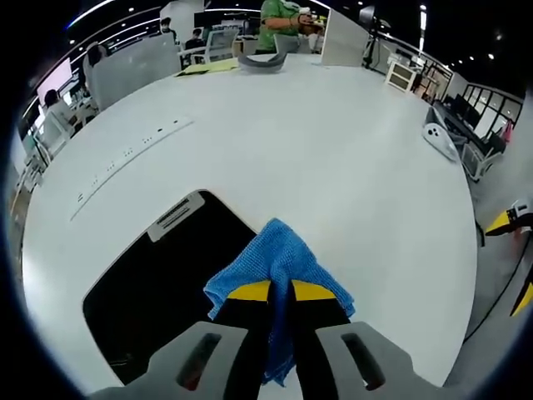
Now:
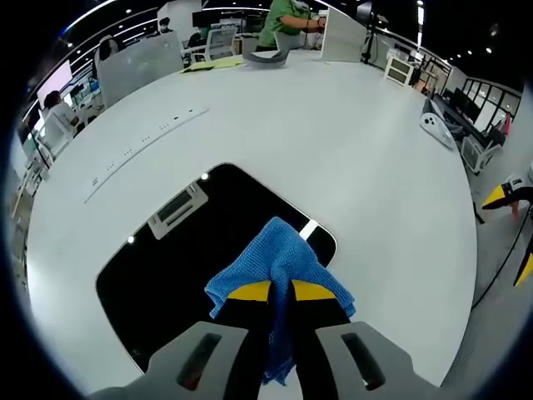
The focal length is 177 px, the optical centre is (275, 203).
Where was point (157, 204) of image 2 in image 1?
[137, 228]
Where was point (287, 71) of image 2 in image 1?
[284, 75]
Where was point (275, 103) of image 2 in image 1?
[267, 112]
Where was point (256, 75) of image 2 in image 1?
[252, 79]
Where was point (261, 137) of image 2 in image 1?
[247, 152]
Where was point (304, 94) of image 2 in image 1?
[299, 102]
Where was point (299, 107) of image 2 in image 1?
[293, 116]
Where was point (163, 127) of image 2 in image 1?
[149, 138]
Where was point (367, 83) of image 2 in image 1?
[368, 89]
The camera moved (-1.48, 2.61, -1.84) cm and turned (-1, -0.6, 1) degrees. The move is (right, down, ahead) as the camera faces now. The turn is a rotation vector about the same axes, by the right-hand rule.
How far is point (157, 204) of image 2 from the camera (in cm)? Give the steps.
Same point in image 1: (137, 228)
Lens distortion: too large to triangulate
Depth ≈ 17.1 cm
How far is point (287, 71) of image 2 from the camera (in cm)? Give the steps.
Same point in image 1: (284, 75)
Lens distortion: too large to triangulate
Depth ≈ 47.7 cm
